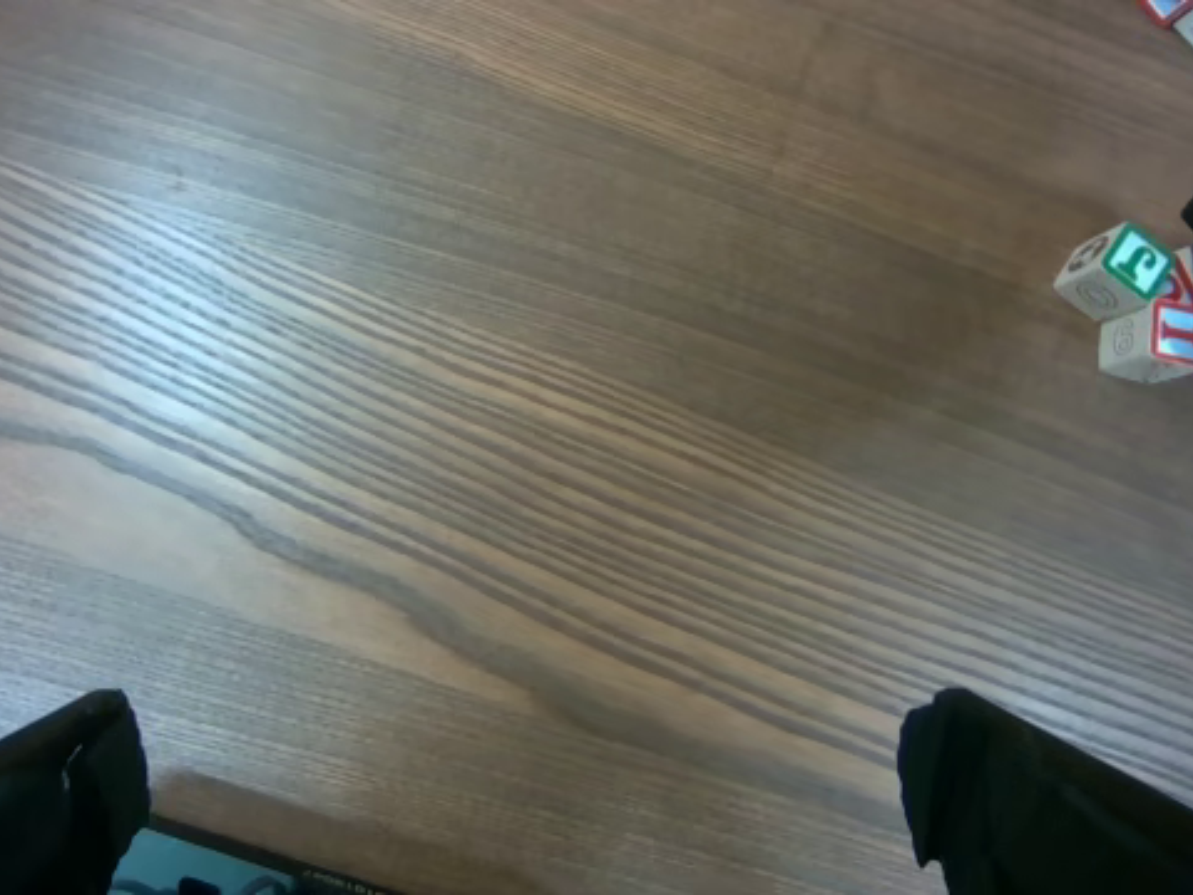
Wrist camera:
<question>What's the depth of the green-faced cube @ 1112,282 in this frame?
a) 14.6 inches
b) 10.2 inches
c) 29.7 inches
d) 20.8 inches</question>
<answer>a</answer>
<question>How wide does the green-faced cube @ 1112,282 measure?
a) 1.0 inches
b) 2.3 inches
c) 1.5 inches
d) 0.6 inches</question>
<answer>c</answer>
